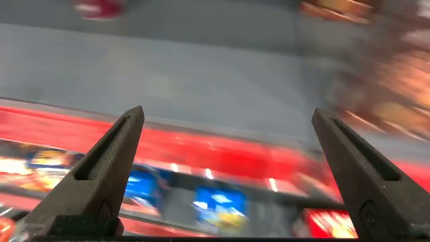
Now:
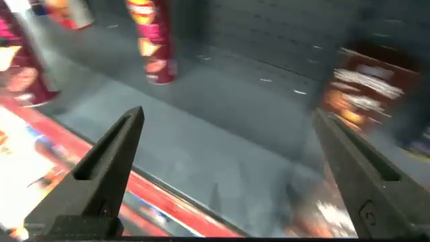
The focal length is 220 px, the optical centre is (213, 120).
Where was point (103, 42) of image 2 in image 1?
out of view
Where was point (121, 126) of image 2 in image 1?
on the gripper
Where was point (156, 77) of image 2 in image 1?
[94, 9]
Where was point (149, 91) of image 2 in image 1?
[88, 28]
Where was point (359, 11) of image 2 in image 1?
out of view
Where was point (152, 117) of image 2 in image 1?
[101, 52]
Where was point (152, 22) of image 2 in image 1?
out of view
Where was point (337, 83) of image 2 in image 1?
out of view
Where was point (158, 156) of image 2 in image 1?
[124, 90]
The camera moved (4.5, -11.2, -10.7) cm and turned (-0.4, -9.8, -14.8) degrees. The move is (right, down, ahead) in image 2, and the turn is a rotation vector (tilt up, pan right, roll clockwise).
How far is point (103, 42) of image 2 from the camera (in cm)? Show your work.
Same point in image 1: out of view, so can't triangulate
Depth by eye ≈ 54.9 cm
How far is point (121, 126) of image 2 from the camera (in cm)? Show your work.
Same point in image 1: it moves with the camera, so can't triangulate
Depth by eye ≈ 10.3 cm
